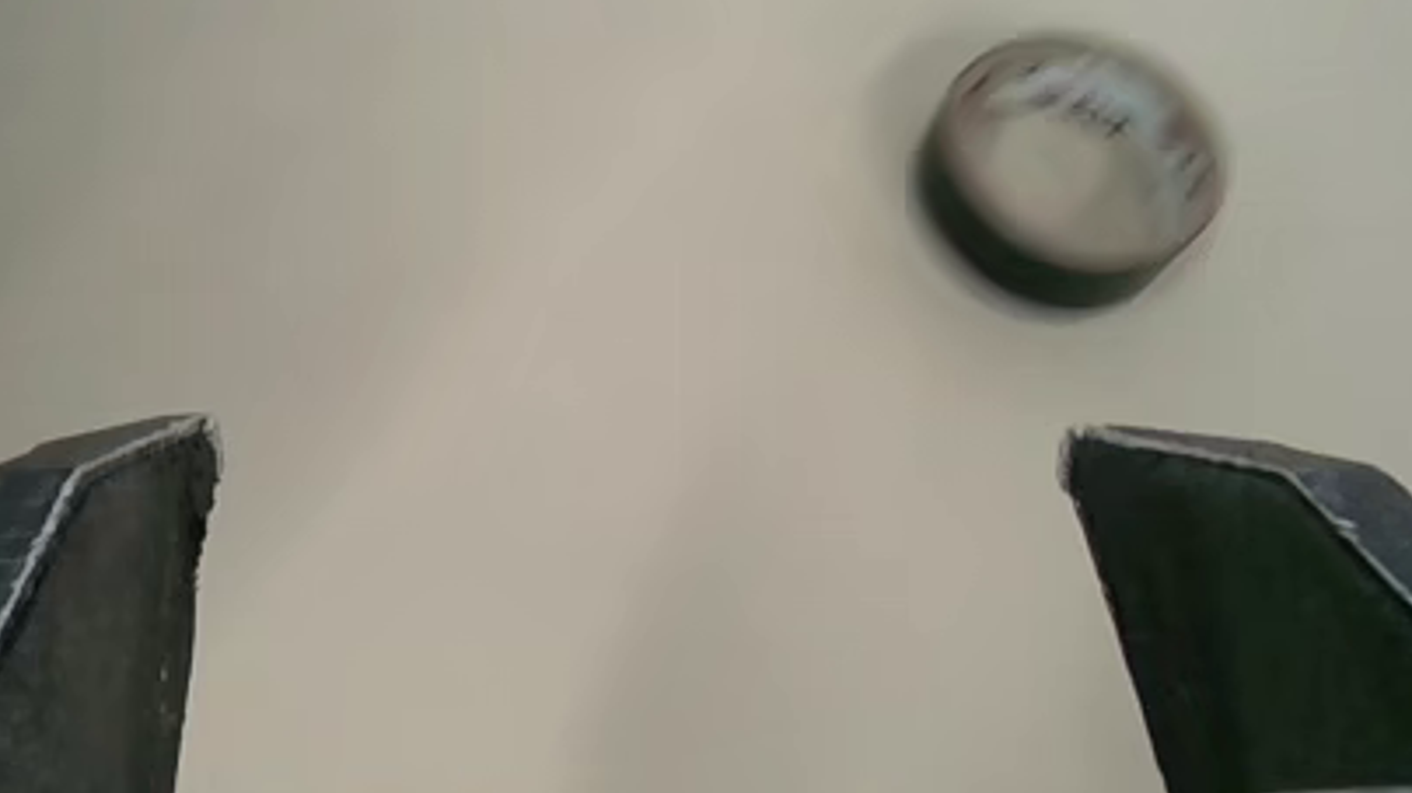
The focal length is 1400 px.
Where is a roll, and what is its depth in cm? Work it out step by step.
Position in the image: (1074, 169)
Endpoints: (968, 66), (1165, 263)
Size in the image = √((1165 − 968)² + (263 − 66)²) = 279 px
Actual size ≈ 5.1 cm
Distance = focal length × actual size ÷ size in the image = 1400 × 5.1 ÷ 279 = 25.6 cm
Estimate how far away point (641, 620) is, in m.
0.22
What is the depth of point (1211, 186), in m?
0.26
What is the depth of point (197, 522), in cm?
10.1
